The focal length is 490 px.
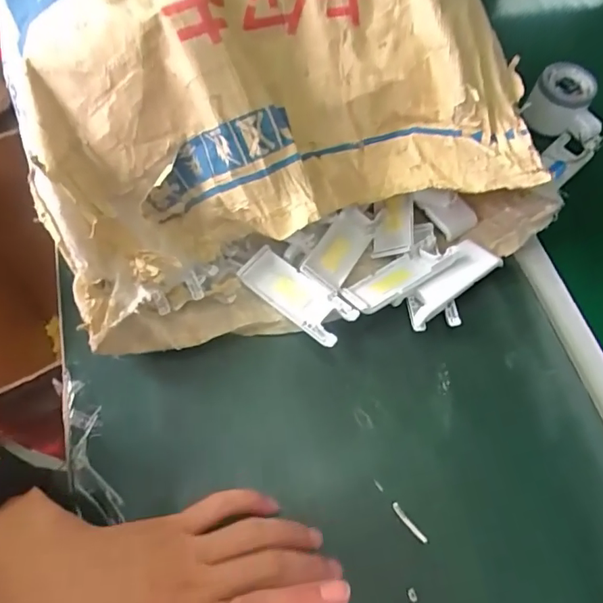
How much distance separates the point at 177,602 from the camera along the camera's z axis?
0.267 meters

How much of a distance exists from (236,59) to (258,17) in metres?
0.059

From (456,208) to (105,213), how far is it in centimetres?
31.1

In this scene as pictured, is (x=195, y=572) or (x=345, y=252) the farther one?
(x=345, y=252)

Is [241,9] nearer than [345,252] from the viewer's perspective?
Yes

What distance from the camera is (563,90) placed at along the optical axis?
508 millimetres

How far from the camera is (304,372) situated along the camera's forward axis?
41.0 cm

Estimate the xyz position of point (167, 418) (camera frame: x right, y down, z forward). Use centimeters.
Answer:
(-10.6, 9.2, 39.1)

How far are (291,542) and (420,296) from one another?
21.9 centimetres

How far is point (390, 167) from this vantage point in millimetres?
417

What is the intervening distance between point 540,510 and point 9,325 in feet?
3.812

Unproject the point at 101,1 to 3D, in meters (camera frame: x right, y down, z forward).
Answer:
(-0.135, -0.202, 0.333)

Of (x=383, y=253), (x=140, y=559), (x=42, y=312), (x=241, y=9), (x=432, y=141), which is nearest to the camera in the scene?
(x=140, y=559)

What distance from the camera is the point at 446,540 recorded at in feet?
1.167

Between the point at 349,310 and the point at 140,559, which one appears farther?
the point at 349,310

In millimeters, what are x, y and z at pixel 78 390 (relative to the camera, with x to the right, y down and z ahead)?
(-179, 71, 395)

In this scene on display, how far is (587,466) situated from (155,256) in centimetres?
36.5

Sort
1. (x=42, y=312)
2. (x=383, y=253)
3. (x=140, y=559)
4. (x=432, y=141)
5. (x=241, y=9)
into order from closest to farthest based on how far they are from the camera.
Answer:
(x=140, y=559)
(x=241, y=9)
(x=432, y=141)
(x=383, y=253)
(x=42, y=312)

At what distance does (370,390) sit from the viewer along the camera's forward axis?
1.309ft

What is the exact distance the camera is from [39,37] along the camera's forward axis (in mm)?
358

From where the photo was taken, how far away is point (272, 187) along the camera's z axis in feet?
1.222

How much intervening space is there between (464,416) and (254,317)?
189 millimetres

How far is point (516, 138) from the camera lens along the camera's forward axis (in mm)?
377
